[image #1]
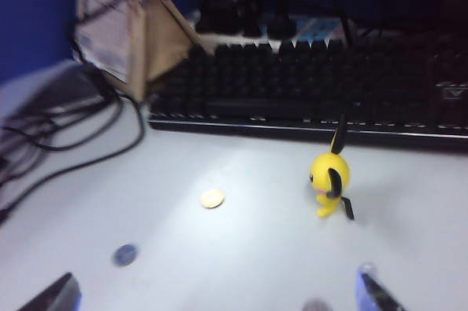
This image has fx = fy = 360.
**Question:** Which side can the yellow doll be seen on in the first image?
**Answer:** right

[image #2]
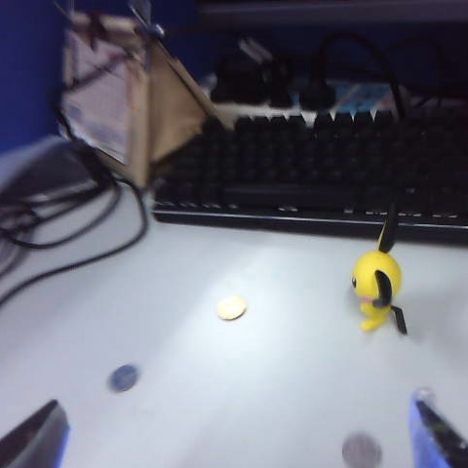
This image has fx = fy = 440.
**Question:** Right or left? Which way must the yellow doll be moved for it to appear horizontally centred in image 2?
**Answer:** left

